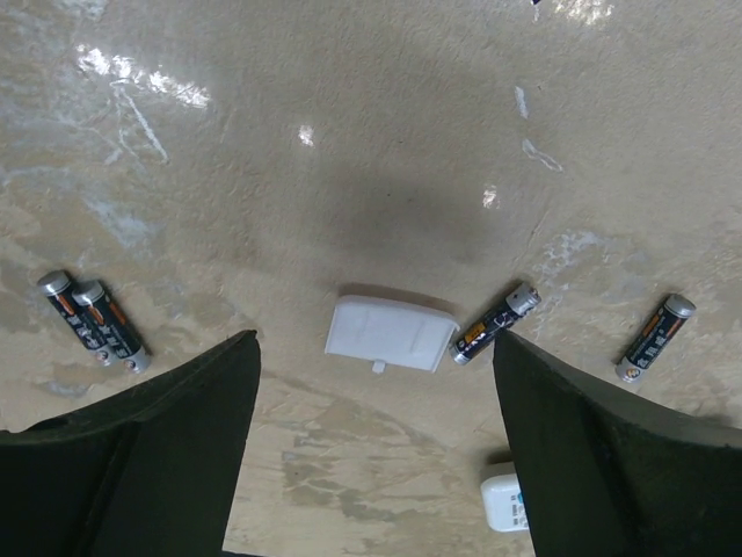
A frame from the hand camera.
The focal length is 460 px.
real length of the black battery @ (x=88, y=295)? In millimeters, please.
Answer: 42 millimeters
